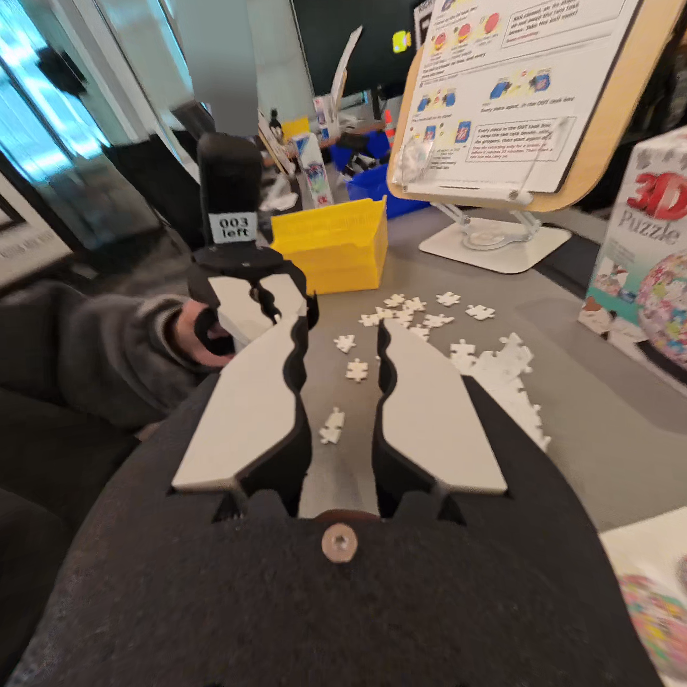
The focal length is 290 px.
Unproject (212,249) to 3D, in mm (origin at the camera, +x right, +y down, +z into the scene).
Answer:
(-114, -81, 249)

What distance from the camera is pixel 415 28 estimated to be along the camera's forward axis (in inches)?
55.59

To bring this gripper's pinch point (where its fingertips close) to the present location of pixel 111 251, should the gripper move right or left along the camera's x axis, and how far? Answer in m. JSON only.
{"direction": "left", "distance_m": 2.961}

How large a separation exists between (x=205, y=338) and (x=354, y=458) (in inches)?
7.53

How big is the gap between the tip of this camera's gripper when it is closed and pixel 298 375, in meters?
0.05

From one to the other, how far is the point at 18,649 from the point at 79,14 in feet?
19.11

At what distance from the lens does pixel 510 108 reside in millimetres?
383

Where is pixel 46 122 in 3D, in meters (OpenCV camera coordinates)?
(-3.662, -2.723, 3.552)

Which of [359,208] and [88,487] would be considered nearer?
[88,487]

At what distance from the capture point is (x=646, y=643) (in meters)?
0.17

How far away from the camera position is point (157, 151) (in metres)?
1.22

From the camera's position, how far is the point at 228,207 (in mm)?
237

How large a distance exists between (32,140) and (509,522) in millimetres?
5765

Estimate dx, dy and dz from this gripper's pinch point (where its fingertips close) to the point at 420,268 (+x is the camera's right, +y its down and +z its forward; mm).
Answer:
(148, -133, 410)

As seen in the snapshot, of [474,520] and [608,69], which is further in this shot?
[608,69]

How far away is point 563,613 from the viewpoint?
4.2cm

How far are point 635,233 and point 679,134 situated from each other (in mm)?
75

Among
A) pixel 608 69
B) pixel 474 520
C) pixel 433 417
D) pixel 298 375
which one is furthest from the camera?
pixel 608 69

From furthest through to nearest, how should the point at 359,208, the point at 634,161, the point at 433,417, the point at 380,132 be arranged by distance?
the point at 380,132
the point at 359,208
the point at 634,161
the point at 433,417

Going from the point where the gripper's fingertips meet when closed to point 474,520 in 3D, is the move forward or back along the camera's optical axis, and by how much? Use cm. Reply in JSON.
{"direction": "back", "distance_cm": 8.7}

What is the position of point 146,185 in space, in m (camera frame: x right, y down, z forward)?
(-0.714, -0.573, 1.045)

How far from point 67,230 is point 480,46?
2.694ft

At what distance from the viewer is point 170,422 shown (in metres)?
0.07

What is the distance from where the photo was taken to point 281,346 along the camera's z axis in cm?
10.4

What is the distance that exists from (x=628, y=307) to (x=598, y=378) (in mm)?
77

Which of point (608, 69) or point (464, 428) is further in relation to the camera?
point (608, 69)

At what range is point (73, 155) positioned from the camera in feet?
12.05
